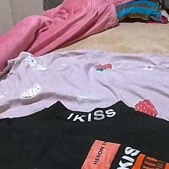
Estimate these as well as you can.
Looking at this photo, is pixel (154, 22) farther from the camera than pixel (69, 42)? Answer: yep
Looking at this photo, is pixel (128, 8) farther from the camera than pixel (54, 60)? Answer: yep
Looking at this photo, is pixel (23, 88) farther from the camera than pixel (75, 125)? Answer: yep
I need to know if pixel (147, 36) is closer than 78 in to the camera. Answer: yep
need distance pixel (147, 36) to pixel (69, 42)
In inches, please. Roughly is fine. Number only. Answer: 18
What's the as-the-crow-flies distance from pixel (23, 88) to pixel (154, 22)? In inches, please. Roughly is fine. Number only. Answer: 52
If you stretched a string from pixel (75, 125) straight to pixel (54, 60), how long would it be? In inches, please. Roughly is fine. Number only. Answer: 18
